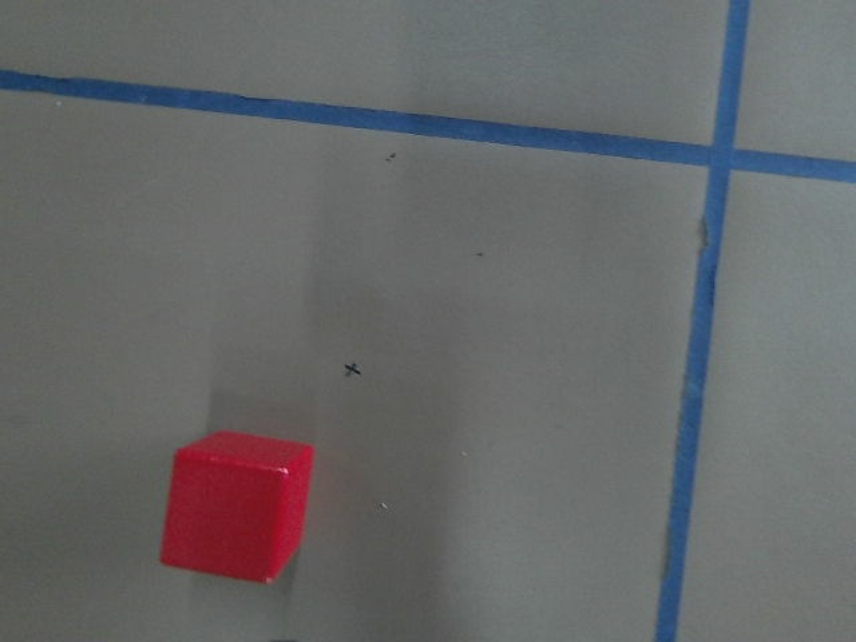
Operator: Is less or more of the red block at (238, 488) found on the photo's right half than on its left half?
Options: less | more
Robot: less
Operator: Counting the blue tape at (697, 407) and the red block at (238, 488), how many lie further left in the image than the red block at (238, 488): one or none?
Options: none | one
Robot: none
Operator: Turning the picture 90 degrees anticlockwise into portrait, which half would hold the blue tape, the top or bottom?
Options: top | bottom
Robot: top
